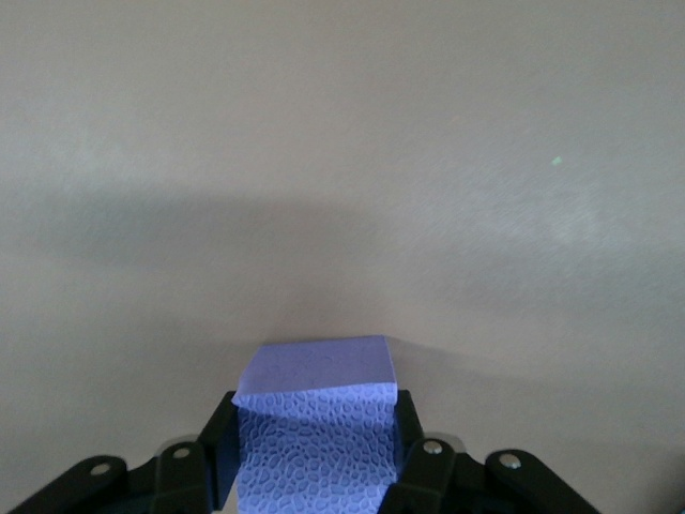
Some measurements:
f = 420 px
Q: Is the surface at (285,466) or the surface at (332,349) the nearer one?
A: surface at (285,466)
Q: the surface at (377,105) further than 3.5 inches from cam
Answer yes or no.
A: yes
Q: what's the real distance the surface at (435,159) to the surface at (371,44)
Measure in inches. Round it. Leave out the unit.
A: 2
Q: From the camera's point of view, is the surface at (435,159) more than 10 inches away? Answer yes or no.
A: no
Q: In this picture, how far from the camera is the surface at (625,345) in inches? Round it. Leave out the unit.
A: 8
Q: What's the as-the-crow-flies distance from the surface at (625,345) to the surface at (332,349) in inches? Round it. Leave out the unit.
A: 6
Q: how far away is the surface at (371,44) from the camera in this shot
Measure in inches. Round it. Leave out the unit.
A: 7
